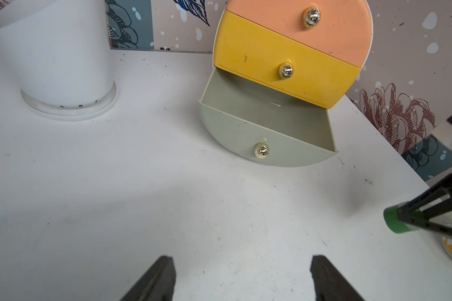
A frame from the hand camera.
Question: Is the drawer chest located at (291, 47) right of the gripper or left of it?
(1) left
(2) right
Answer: 2

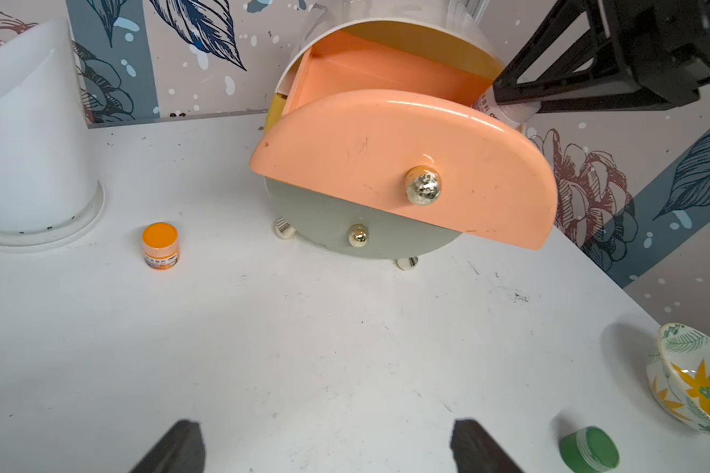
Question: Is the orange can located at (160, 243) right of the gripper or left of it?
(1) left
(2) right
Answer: 1

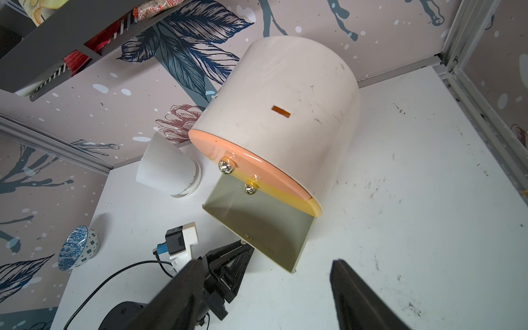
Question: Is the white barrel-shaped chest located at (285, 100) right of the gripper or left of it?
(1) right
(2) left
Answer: 1

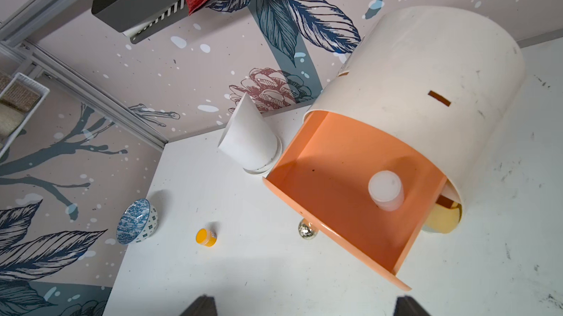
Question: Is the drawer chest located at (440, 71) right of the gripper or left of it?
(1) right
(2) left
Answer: 1

